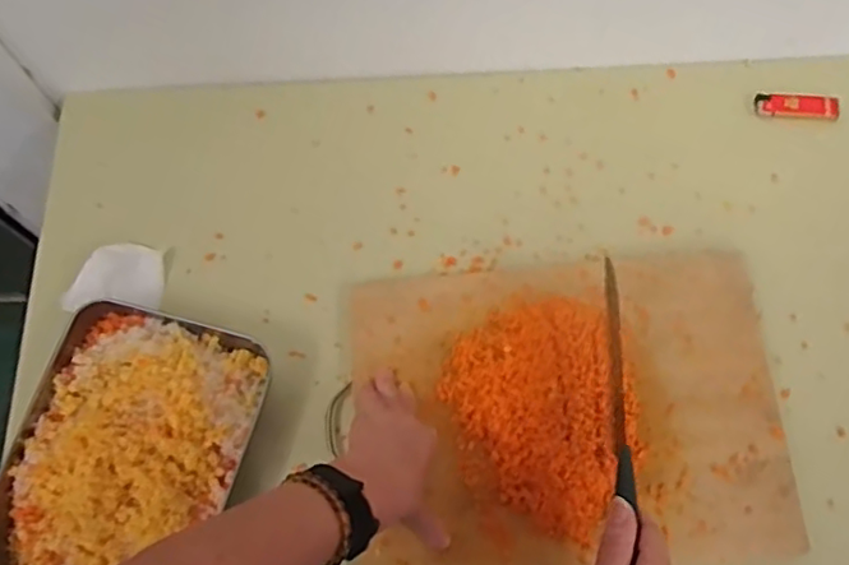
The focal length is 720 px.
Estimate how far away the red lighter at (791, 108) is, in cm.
74.6
